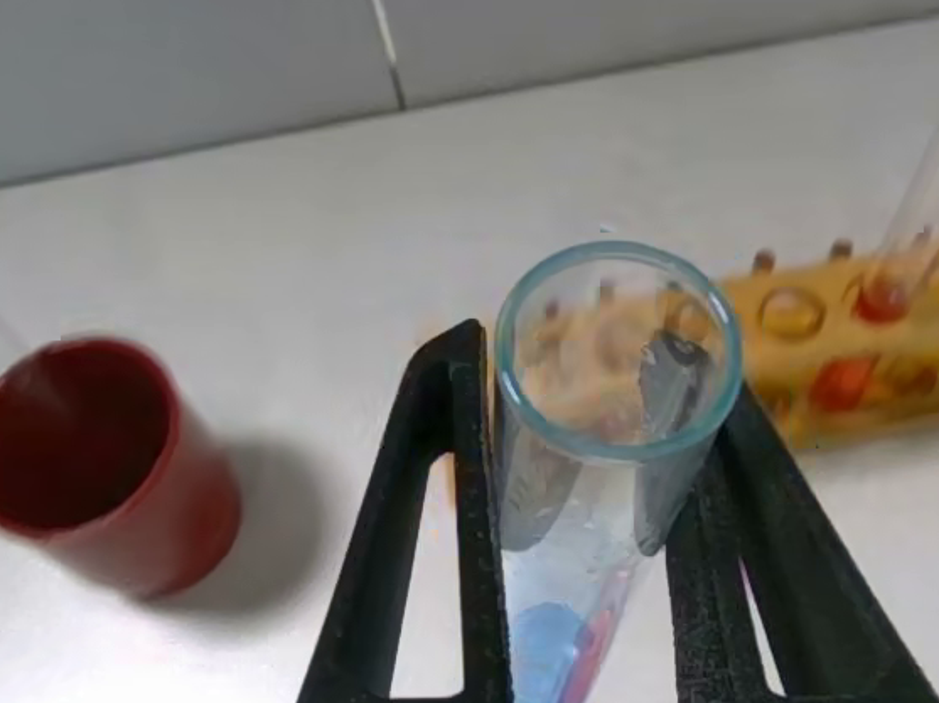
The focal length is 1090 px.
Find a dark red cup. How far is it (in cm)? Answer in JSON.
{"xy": [98, 477], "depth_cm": 46.1}
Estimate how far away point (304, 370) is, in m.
0.501
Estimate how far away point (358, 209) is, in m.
0.540
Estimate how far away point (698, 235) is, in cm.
50.7
